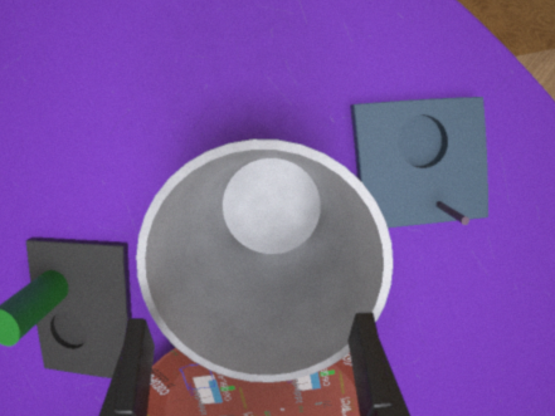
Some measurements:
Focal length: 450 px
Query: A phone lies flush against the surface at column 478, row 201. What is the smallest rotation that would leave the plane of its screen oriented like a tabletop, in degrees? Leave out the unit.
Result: 0
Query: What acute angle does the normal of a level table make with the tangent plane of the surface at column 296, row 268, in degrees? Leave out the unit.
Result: 7
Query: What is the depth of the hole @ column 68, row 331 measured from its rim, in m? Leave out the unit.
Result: 0.006
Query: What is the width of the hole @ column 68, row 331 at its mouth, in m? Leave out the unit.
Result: 0.027
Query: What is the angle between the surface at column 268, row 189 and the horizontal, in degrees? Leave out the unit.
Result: 0
